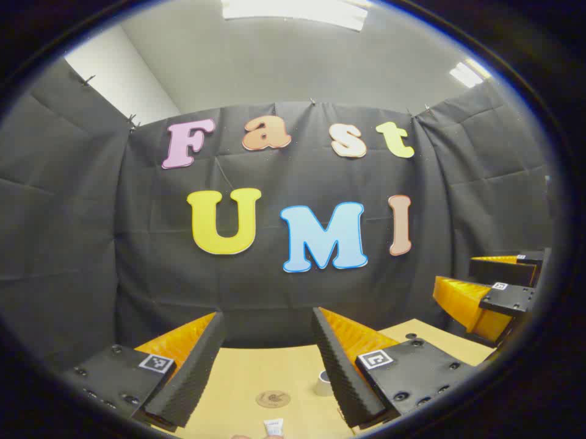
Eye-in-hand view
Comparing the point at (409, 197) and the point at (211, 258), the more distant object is the point at (409, 197).
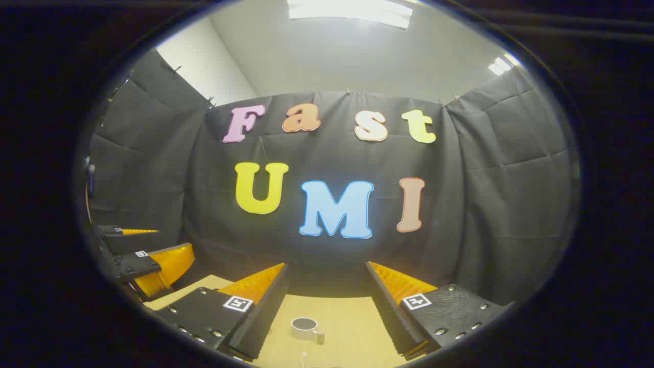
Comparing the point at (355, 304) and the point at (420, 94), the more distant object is the point at (420, 94).
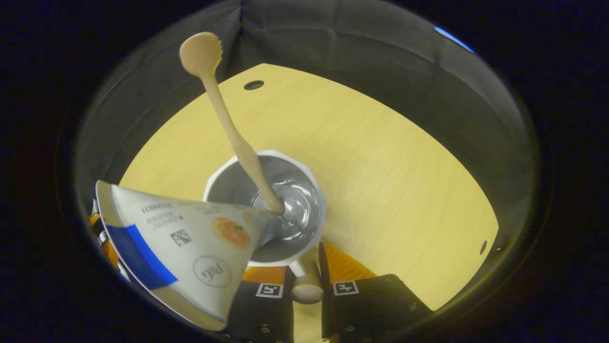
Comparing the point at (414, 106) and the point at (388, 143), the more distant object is the point at (414, 106).
